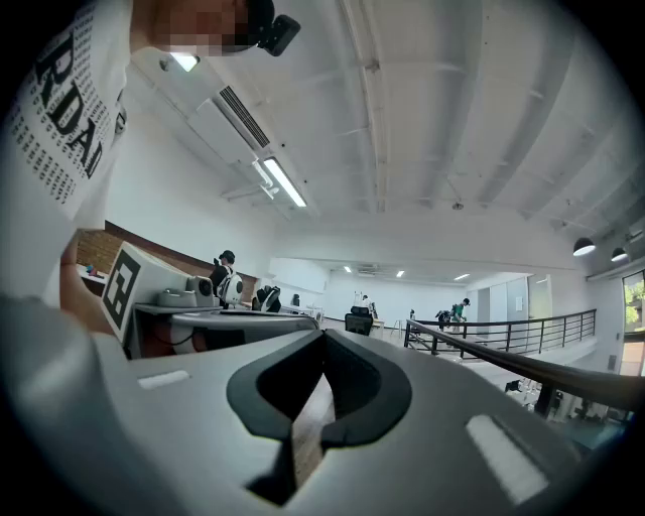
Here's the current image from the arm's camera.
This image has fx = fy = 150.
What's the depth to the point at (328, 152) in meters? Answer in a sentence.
It's roughly 2.17 metres from the lens.
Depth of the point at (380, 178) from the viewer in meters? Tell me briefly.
Somewhere near 2.45 metres.
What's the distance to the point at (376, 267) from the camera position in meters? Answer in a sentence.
The point at (376, 267) sits about 5.90 metres away.
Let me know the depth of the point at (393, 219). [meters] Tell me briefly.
Close to 3.23 metres.
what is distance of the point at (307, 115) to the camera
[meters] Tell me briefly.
Roughly 1.59 metres from the viewpoint.
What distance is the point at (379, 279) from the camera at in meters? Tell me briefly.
Looks like 6.47 metres.
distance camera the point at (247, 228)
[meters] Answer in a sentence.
The depth is 3.27 metres.
